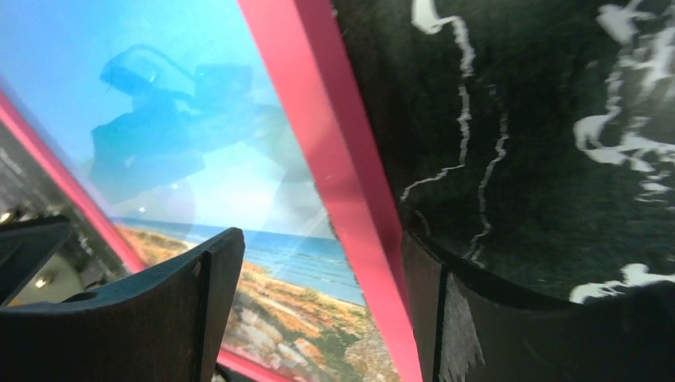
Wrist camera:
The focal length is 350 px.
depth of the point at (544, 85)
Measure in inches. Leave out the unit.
3.8
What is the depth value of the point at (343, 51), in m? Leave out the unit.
0.120
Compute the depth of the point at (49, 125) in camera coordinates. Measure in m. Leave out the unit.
0.280
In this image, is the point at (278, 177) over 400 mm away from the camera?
No
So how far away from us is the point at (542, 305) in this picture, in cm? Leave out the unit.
6.4
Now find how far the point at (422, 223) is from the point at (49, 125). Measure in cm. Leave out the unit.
31.0
